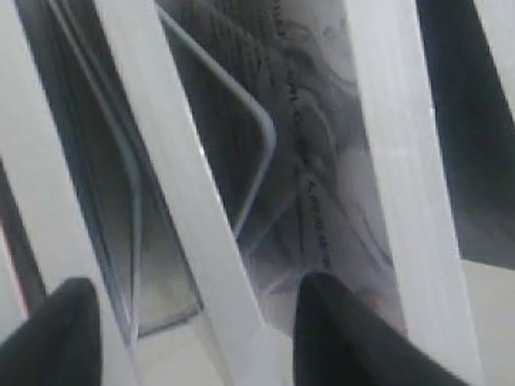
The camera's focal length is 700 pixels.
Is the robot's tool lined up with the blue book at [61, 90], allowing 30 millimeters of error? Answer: No.
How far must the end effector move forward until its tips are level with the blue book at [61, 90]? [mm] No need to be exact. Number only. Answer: 235
